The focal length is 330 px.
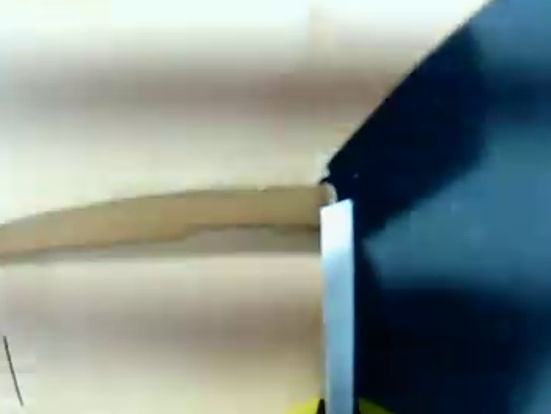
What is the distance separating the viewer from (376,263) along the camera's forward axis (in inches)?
3.79

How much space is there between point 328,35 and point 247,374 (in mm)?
121

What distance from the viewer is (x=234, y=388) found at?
101mm

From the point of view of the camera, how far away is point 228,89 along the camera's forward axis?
110mm

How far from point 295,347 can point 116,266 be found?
0.245 feet

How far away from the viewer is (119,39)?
0.410ft

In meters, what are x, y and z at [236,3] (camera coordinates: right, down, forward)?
(-0.019, -0.083, 0.114)

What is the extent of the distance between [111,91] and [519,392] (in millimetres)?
201

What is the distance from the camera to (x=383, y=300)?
0.310 ft

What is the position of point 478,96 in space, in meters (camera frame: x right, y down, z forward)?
(0.067, -0.043, 0.094)

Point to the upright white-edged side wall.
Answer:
[337, 296]

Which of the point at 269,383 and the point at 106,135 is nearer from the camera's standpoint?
the point at 269,383

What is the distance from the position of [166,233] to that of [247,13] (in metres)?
0.088

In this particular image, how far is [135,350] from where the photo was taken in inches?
4.38

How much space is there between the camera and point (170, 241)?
0.110 m

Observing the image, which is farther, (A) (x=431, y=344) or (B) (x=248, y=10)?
(B) (x=248, y=10)

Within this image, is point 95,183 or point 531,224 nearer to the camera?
point 531,224

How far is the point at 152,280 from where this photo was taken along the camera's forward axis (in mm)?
111
